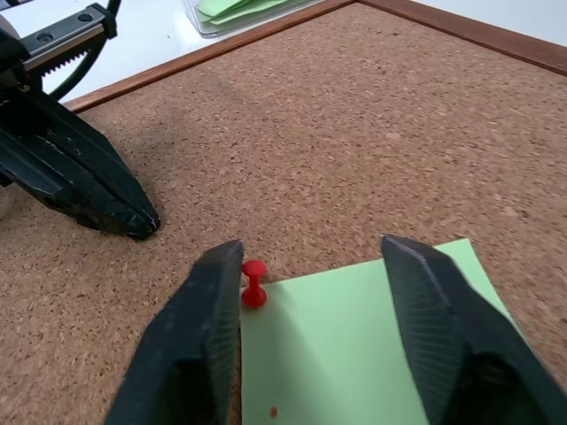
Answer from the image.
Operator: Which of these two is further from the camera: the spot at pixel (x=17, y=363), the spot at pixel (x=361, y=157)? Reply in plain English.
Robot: The farther one is the spot at pixel (x=361, y=157).
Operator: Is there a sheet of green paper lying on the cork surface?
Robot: Yes, there is.
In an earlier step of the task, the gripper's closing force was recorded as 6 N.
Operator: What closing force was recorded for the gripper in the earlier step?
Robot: It was 6 N.
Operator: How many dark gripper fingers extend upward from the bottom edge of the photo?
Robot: Two dark gripper fingers extend from the bottom edge.
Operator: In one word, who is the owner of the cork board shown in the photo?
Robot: Unknown
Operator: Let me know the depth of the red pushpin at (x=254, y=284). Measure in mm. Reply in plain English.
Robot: Depth: 99 mm.
